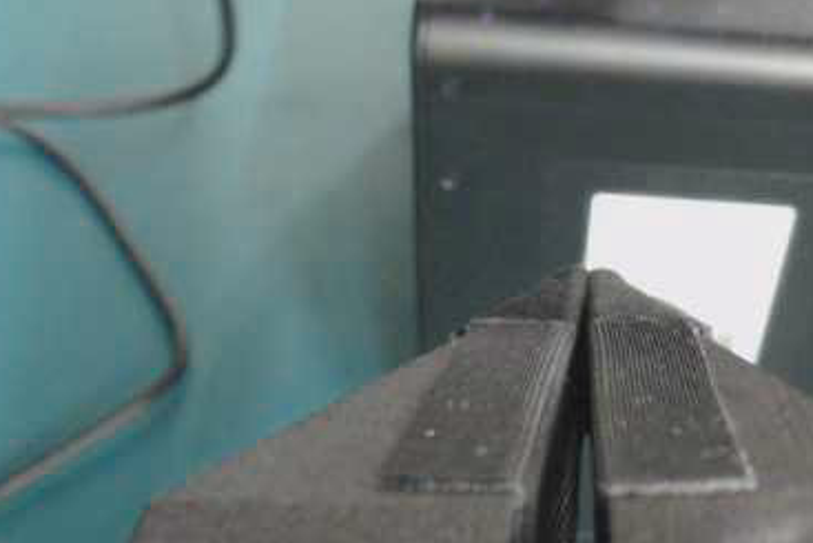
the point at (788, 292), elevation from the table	131mm
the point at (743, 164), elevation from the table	171mm
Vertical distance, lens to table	376mm
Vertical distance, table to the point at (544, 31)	198mm
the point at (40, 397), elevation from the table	0mm
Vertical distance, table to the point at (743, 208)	158mm
